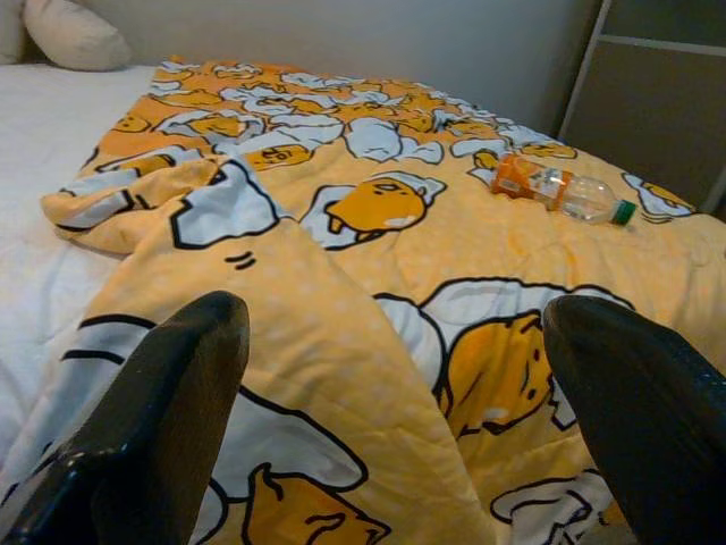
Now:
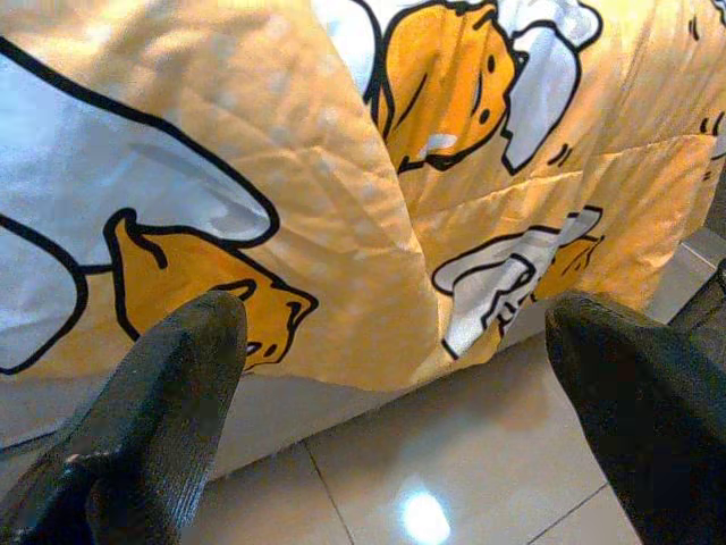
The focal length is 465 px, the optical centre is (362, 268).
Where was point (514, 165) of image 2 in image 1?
[564, 423]
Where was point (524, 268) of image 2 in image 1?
[580, 505]
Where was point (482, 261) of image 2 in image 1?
[538, 497]
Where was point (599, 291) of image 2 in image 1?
hidden
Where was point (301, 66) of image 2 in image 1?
[392, 380]
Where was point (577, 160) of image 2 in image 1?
hidden
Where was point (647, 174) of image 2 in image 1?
hidden
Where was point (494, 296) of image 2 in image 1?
[551, 528]
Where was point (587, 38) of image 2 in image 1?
hidden
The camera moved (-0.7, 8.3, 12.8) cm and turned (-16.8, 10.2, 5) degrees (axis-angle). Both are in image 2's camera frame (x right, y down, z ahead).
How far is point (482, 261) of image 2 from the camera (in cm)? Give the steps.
In image 1: (538, 497)
Lens distortion: small
Without the rotation = (538, 497) rotated by (16.8, -10.2, -5) degrees = (448, 328)
Parallax in y = 328 - 261 = 67 px
Pixels from centre = 328 - 268 = 60 px
Depth = (focal length · move down - pixels from centre · move ahead) / parallax = (465 · 8.3 - 60 · 12.8) / 67 = (3859.5 - 768) / 67 = 3091.5 / 67 = 46.1 cm
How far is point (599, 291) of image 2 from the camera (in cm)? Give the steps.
In image 1: hidden, so can't triangulate
Depth ≈ 66.7 cm
